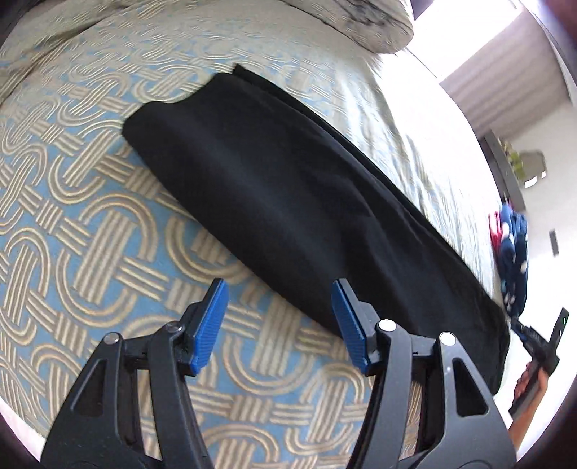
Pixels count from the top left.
If you measured from the camera, would the bedspread at pixel [90, 224] or the black pants at pixel [289, 202] be closer?
[A] the bedspread
[B] the black pants
[A]
What distance separates point [315, 378] from the camera?
[A] 0.132 m
[B] 0.062 m
[C] 0.279 m
[A]
Does point [330, 274] fall at a range of less than 0.3 m from the camera?
[A] Yes
[B] No
[A]
What distance separates point [271, 167] from the camera?
[A] 0.268 m
[B] 0.172 m
[B]
Point [346, 326] or point [141, 65]: which one is nearer the camera?
[A] point [346, 326]
[B] point [141, 65]
[A]
